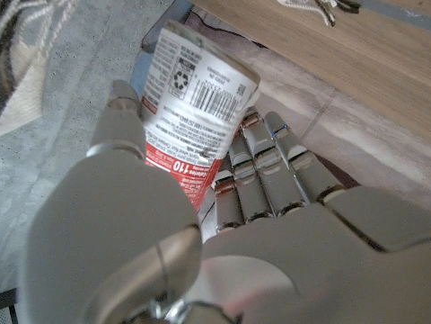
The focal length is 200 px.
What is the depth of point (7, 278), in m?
0.989
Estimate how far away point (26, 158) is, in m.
0.729
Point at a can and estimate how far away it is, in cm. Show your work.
Location: (194, 100)
Opposite edges: (142, 90), (231, 138)
Apparent size = √((231 − 142)² + (138 − 90)²) = 101 px
Real size ≈ 5.1 cm
Depth = focal length × real size ÷ apparent size = 200 × 5.1 ÷ 101 = 10.1 cm
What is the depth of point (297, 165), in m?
0.106
